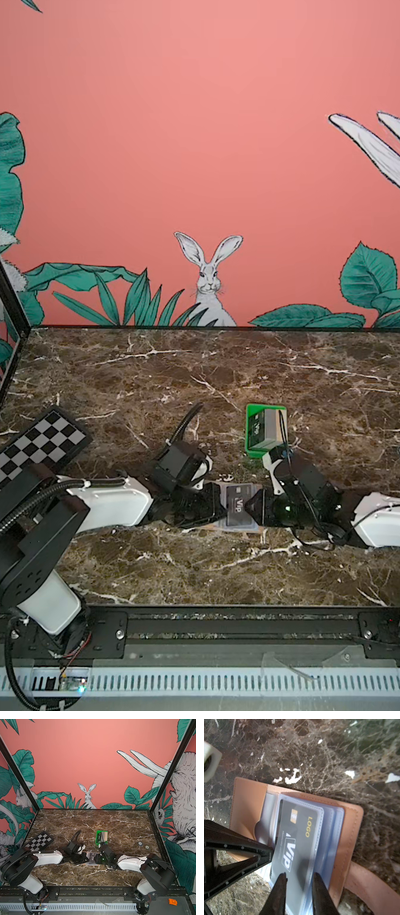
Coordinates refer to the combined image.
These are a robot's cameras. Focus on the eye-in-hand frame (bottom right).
whats the distance gripper tips -> the VIP card at <300, 828>
Tell me briefly. -> Estimated at 3.7 cm.
